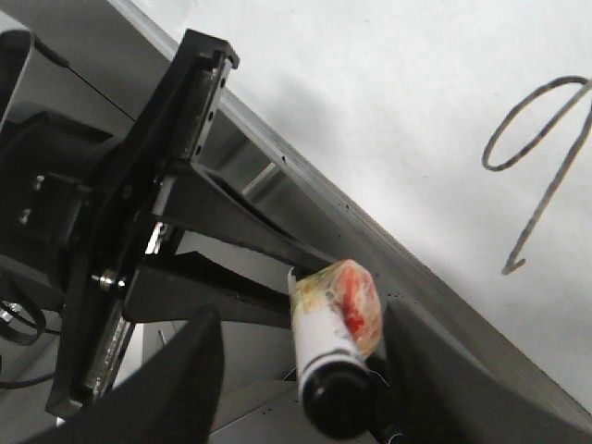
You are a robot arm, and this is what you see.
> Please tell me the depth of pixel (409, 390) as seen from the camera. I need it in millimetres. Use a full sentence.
The camera sees pixel (409, 390) at a depth of 94 mm.
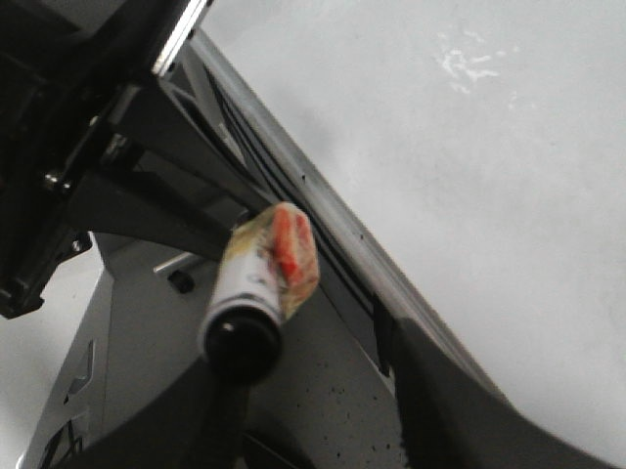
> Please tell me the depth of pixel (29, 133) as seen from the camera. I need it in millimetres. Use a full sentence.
The camera sees pixel (29, 133) at a depth of 158 mm.
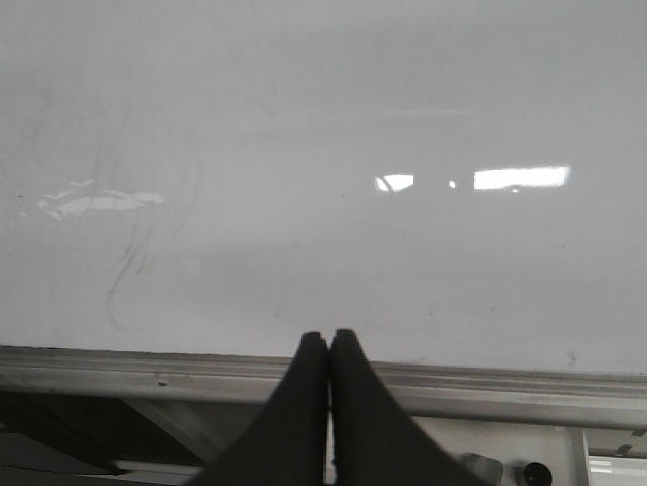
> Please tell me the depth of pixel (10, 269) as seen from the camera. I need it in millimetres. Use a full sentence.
The camera sees pixel (10, 269) at a depth of 225 mm.
